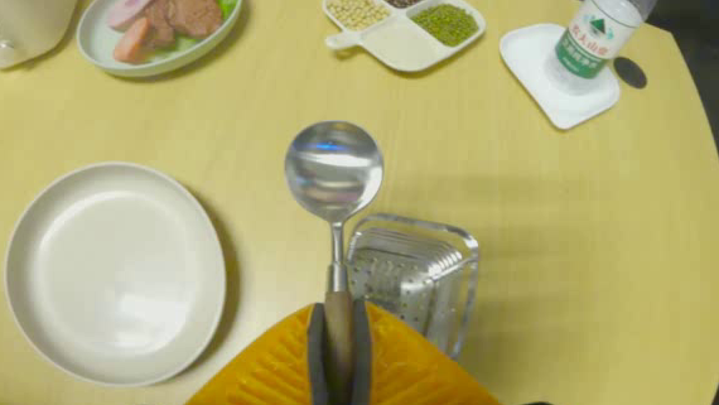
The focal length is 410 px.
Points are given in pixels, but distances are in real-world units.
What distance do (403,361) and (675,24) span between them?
0.752 m

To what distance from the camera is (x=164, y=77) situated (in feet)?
1.267

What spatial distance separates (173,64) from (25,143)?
20.2 cm

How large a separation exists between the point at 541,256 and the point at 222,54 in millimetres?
394

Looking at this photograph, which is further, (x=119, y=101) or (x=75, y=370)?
(x=119, y=101)

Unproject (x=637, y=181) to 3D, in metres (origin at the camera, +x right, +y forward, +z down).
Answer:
(0.294, 0.366, -0.014)

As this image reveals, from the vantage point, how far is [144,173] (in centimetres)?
31.2

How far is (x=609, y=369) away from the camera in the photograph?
0.983 feet

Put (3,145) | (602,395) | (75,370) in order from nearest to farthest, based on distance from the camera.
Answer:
1. (75,370)
2. (602,395)
3. (3,145)

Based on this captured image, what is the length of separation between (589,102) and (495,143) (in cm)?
13.4

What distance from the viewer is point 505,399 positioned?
290mm

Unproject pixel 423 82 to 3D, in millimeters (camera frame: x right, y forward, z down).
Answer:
(66, 400, -138)

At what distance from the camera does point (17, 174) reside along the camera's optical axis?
0.326 meters

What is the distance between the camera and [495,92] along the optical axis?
15.72 inches

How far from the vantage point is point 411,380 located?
99mm

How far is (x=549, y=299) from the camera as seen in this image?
0.321m

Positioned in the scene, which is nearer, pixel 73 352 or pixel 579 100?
pixel 73 352
